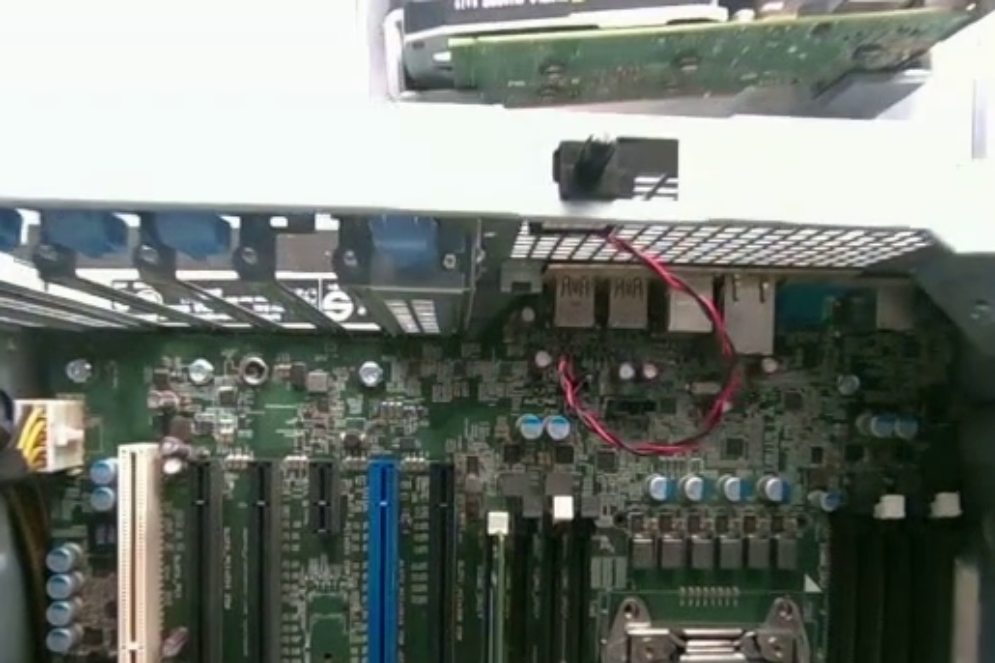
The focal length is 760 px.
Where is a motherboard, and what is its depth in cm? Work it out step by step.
Position in the image: (327, 542)
Edge pixels: (50, 607), (832, 552)
Apparent size = sqrt((832 - 50)**2 + (607 - 552)**2) = 784 px
Real size ~ 27.5 cm
Depth = focal length * real size / apparent size = 760 * 27.5 / 784 = 26.7 cm
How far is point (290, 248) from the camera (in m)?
0.16
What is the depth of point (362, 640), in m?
0.27
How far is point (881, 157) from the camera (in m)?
0.12
